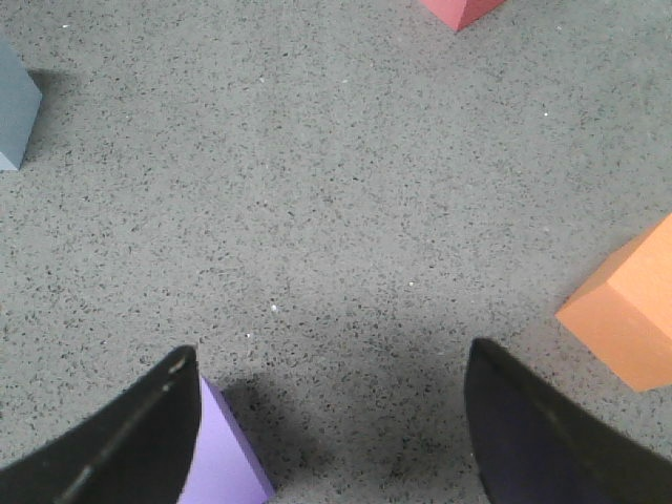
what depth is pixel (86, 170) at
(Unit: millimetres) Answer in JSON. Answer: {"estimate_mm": 333}
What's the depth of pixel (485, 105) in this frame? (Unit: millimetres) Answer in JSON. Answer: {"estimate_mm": 374}
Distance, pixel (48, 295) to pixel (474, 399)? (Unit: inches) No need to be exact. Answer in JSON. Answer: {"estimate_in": 11}
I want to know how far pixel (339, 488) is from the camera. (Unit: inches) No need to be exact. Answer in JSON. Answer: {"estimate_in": 11}
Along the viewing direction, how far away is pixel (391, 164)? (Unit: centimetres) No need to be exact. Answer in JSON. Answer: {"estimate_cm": 35}
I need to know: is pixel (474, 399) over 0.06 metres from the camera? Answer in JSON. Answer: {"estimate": true}
